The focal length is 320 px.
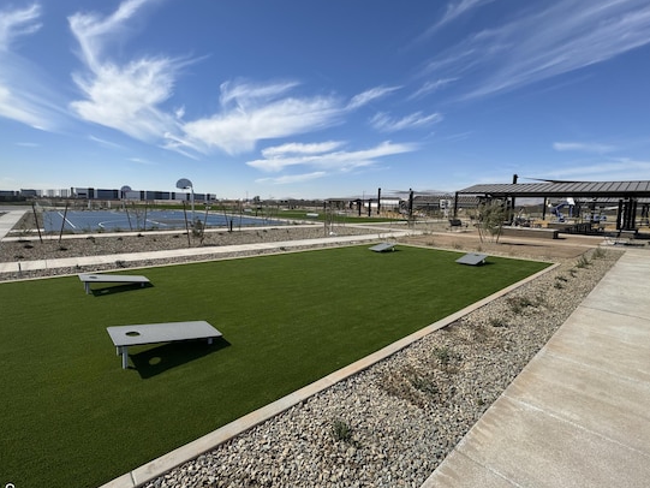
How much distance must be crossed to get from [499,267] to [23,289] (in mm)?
15352

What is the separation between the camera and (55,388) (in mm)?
3858

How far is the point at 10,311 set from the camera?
20.5ft

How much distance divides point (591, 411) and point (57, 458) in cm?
559

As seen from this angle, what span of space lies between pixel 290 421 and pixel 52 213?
56.9m

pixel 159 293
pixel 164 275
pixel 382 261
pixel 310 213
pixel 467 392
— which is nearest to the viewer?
pixel 467 392

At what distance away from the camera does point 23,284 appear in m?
8.20

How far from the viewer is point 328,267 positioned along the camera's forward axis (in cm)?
1186

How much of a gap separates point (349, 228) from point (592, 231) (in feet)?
65.8

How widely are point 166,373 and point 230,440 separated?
1742 millimetres

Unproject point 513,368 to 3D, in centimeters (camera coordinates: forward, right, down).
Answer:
(502, 273, 181)

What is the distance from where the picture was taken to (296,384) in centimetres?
431

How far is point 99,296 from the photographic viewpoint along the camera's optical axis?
295 inches

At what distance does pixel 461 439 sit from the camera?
346 centimetres

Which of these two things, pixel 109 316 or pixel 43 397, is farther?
pixel 109 316

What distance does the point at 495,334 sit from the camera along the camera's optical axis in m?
6.26

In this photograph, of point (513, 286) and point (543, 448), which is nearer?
point (543, 448)

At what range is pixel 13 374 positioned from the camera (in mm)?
4111

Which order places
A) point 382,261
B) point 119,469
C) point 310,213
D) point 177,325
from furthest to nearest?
1. point 310,213
2. point 382,261
3. point 177,325
4. point 119,469

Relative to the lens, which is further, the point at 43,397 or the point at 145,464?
the point at 43,397

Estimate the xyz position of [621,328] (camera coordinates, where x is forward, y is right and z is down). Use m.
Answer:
(6.70, 5.66, 1.61)

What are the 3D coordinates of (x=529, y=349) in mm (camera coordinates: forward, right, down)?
(5696, 3357, 1731)

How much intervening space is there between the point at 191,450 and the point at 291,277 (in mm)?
7174
